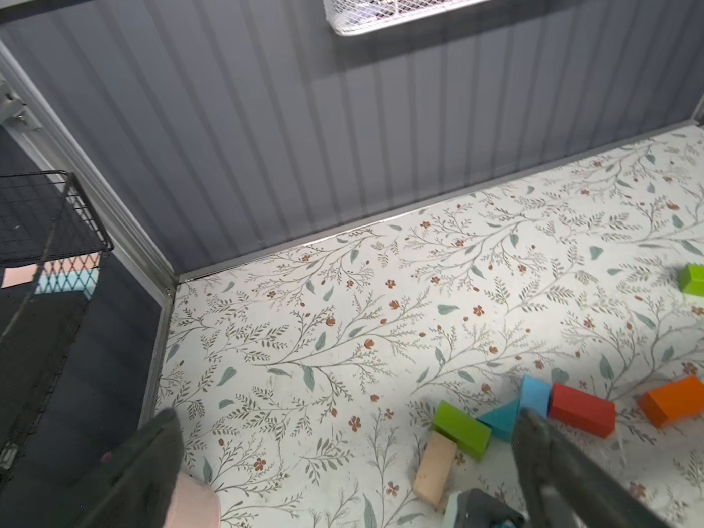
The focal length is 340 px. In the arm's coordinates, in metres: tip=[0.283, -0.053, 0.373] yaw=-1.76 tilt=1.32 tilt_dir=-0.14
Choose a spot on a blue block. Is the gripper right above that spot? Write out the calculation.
Blue block: pixel (501, 419)
Spot straight below the gripper: below the image
Error right in the image ≈ 0.120 m
Error up in the image ≈ 0.117 m
Image right, in the arm's axes = (cos(yaw), sin(yaw)) = (cos(-1.76), sin(-1.76)) = (-0.188, -0.982)
Image up, in the arm's axes = (-sin(yaw), cos(yaw)) = (0.982, -0.188)
Move = error right * image right + error up * image up = 0.120 * (-0.188, -0.982) + 0.117 * (0.982, -0.188) = (0.092, -0.140) m
Goal = tip + move = (0.283, -0.053) + (0.092, -0.140) = (0.375, -0.193) m
Length of the move = sqrt(0.092^2 + (-0.140)^2) = 0.168 m
Lined up (within 0.02 m)? 0.168 >= 0.02, so no
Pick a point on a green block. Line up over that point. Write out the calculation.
Green block: pixel (454, 423)
Spot straight below the gripper: below the image
Error right in the image ≈ 0.068 m
Error up in the image ≈ 0.115 m
Image right, in the arm's axes = (cos(yaw), sin(yaw)) = (cos(-1.76), sin(-1.76)) = (-0.188, -0.982)
Image up, in the arm's axes = (-sin(yaw), cos(yaw)) = (0.982, -0.188)
Move = error right * image right + error up * image up = 0.068 * (-0.188, -0.982) + 0.115 * (0.982, -0.188) = (0.100, -0.088) m
Goal = tip + move = (0.283, -0.053) + (0.100, -0.088) = (0.383, -0.141) m
Length of the move = sqrt(0.100^2 + (-0.088)^2) = 0.133 m
Lined up before the move (within 0.02 m)? 0.133 >= 0.02, so no
